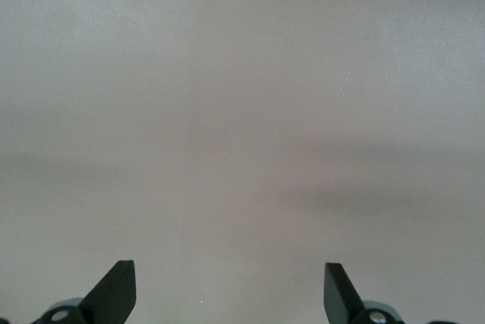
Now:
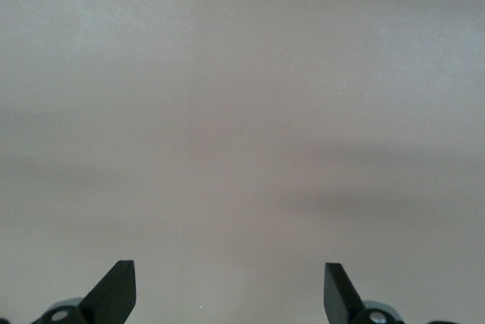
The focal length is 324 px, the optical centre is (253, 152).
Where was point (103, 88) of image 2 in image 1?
[102, 82]
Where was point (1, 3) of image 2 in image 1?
out of view
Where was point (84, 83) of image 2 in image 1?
[83, 78]
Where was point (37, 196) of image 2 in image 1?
[37, 192]
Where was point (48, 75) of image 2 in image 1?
[47, 69]
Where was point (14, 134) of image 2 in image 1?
[13, 129]
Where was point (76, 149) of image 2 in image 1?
[75, 144]
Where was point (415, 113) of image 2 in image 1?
[417, 108]
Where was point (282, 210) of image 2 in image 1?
[283, 205]
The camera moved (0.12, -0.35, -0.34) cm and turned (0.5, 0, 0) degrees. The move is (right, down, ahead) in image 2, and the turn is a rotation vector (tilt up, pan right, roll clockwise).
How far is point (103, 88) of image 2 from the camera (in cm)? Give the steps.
In image 1: (102, 82)
Lens distortion: small
With the camera's turn undone = (102, 82) rotated by (-0.5, 0, 0) degrees = (102, 85)
Disparity in y = 85 − 88 = -3 px, too small to triangulate
Depth ≈ 51.3 cm
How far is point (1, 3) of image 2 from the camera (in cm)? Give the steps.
In image 1: out of view, so can't triangulate
Depth ≈ 47.9 cm
